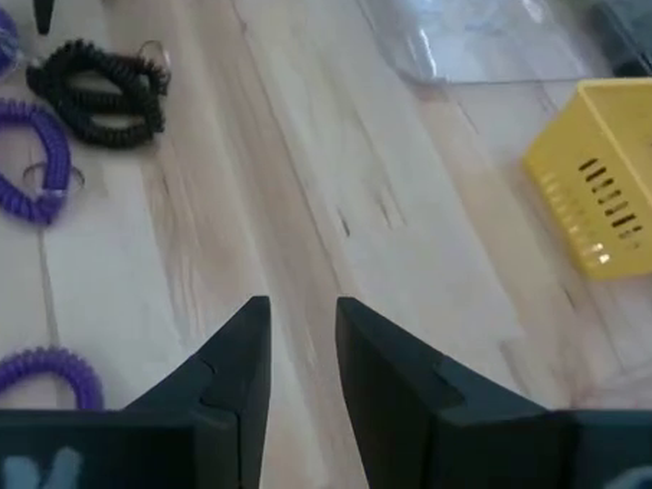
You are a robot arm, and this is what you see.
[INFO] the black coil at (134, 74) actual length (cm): 6.1
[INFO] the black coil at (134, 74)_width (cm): 4.1
